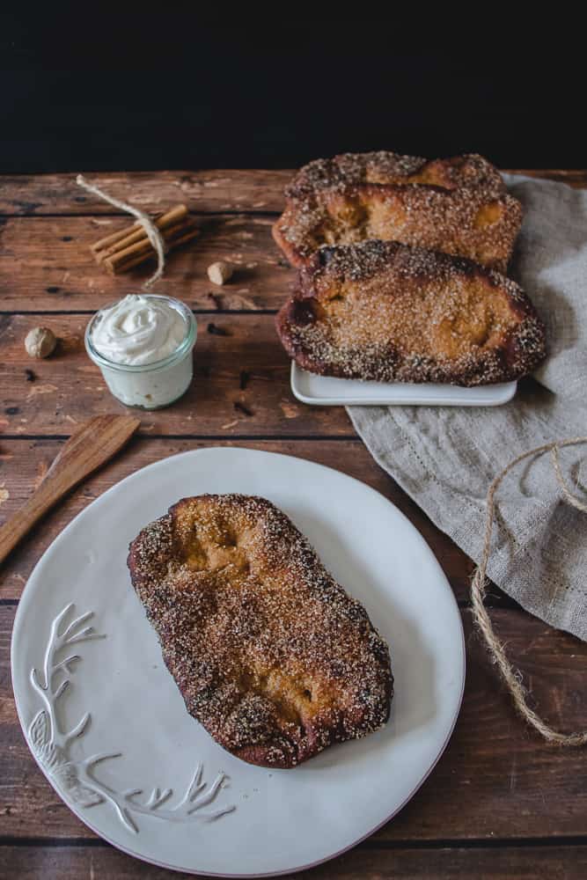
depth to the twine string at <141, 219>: 98.4cm
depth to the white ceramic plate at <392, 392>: 90.3cm
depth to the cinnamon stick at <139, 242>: 99.8cm
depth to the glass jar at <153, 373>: 87.9cm
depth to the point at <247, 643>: 76.6cm
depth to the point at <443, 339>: 89.9cm
